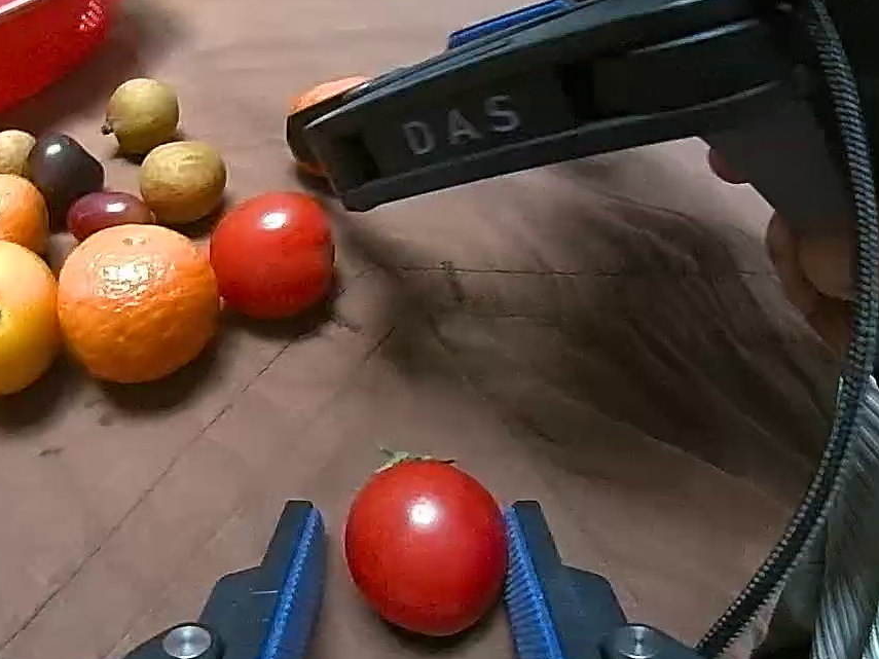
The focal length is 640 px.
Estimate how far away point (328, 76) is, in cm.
23.9
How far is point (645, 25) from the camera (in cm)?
6.5
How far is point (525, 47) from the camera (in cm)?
7.8
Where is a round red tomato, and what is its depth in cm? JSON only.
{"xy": [426, 546], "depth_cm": 10.3}
